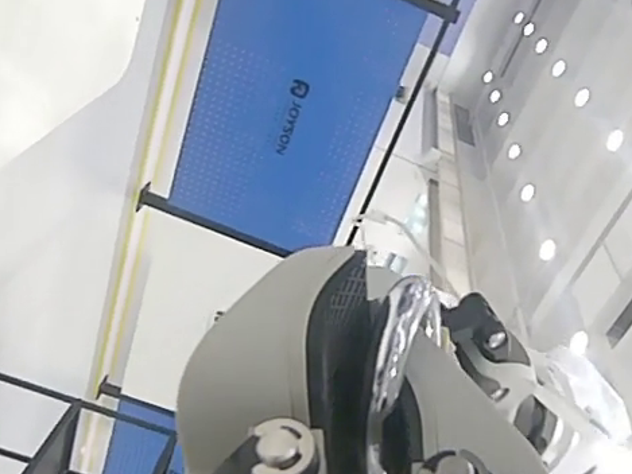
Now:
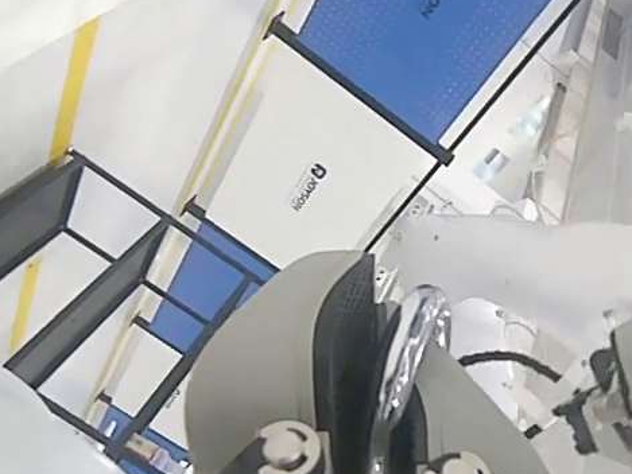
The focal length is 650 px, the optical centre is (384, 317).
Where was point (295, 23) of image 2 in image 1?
[163, 189]
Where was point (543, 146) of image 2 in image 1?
[434, 238]
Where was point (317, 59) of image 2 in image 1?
[192, 216]
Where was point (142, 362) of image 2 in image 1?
out of view
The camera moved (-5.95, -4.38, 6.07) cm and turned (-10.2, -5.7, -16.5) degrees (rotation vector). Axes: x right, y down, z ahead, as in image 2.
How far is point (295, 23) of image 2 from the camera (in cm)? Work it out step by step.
In image 1: (163, 189)
Lens distortion: small
With the camera's turn undone = (163, 189) rotated by (10.2, 5.7, 16.5) degrees = (285, 18)
Parallax in x = 285 - 295 = -10 px
Pixels from centre = 285 - 384 = -99 px
Depth = (focal length · move right - pixels from centre · move ahead) / parallax = (650 · (-5.95) - (-99) · 6.07) / (-10) = (-3867.5 - (-600.93)) / (-10) = -3266.57 / (-10) = 326.7 cm
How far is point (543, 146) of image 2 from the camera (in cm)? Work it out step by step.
In image 1: (434, 238)
Lens distortion: small
With the camera's turn undone = (434, 238) rotated by (10.2, 5.7, 16.5) degrees = (541, 144)
Parallax in x = 541 - 543 = -2 px, too small to triangulate
Depth by eye ≈ 799.2 cm
